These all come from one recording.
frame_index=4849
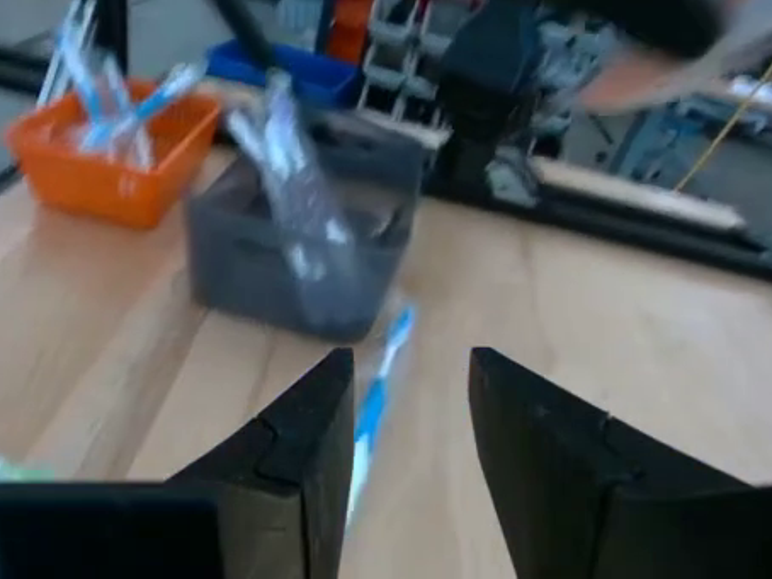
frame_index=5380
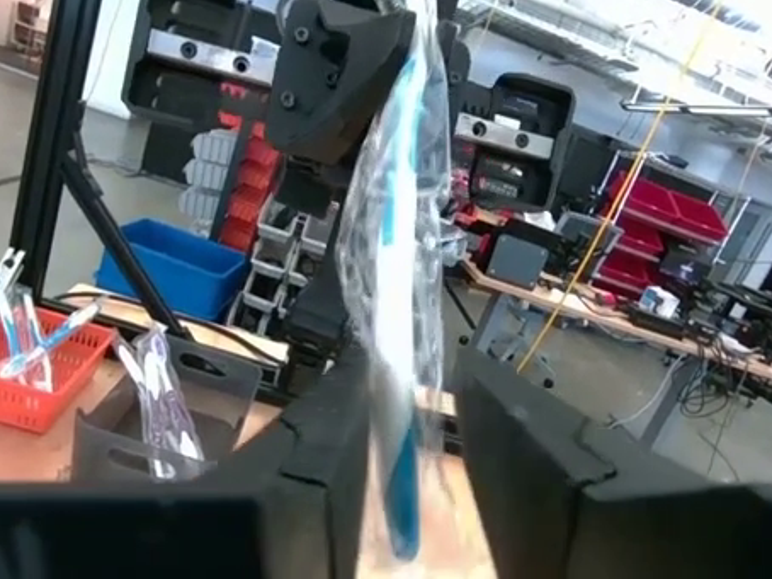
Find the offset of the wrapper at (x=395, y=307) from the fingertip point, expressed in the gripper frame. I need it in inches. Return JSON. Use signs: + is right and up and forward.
{"right_in": -0.1, "up_in": 0.4, "forward_in": 0.2}
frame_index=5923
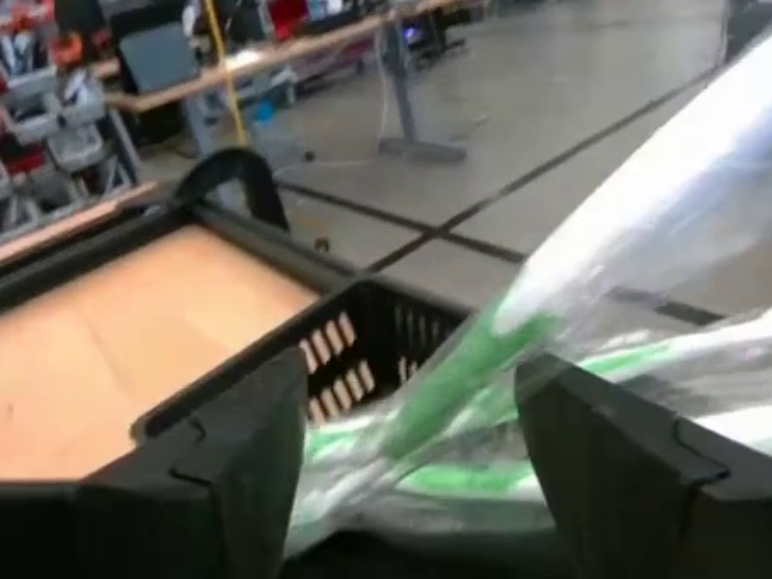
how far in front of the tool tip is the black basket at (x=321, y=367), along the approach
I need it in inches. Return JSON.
{"estimate_in": 3.8}
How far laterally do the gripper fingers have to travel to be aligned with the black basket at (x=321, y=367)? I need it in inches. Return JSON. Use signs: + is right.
{"right_in": -1.0}
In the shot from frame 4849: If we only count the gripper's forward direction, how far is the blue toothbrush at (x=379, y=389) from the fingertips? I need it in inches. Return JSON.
{"estimate_in": 7.5}
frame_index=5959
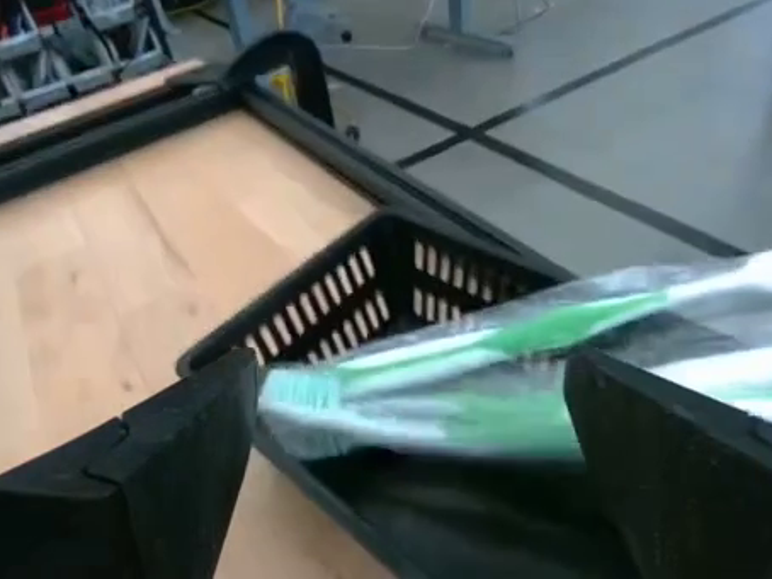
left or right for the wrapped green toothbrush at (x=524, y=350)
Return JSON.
{"estimate": "right"}
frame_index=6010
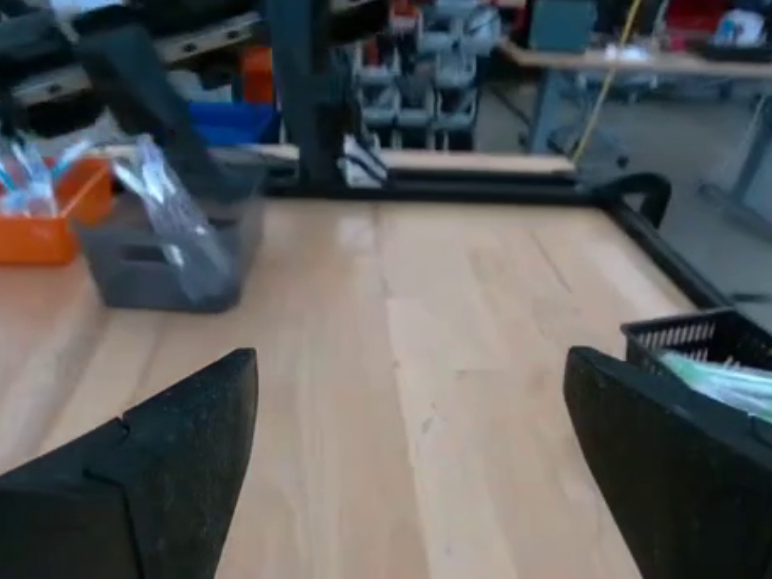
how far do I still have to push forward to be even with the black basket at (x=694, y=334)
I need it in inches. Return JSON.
{"estimate_in": 11.2}
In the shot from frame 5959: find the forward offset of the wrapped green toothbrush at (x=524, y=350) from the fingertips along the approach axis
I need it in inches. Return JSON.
{"estimate_in": 2.2}
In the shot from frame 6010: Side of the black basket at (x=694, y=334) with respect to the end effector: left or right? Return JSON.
{"estimate": "right"}
